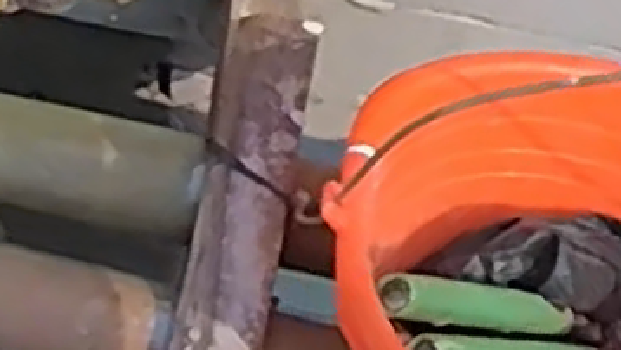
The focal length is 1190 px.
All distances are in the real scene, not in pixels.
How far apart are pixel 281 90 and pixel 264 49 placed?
29mm

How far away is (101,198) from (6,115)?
0.072 meters

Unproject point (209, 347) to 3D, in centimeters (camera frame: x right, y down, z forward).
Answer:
(-5.1, 8.6, 60.2)

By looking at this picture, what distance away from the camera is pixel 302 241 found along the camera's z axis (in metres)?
0.678

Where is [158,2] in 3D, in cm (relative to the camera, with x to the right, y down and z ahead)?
(-11.6, -13.2, 89.9)

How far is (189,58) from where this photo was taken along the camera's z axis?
1.085 m

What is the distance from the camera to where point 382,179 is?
0.566 meters

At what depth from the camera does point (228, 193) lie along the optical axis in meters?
0.634

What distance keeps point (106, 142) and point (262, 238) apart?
109mm

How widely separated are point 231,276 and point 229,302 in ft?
0.045

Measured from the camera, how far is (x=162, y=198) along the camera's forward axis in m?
0.667

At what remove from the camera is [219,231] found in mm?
630

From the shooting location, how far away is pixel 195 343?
60.9cm

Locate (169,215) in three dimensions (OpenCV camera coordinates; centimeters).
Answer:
(-8.0, 2.3, 67.0)

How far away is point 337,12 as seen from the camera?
879 millimetres

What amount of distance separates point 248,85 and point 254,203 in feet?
0.238

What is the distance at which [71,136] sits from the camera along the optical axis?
0.662m

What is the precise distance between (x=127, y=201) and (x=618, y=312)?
0.269 meters
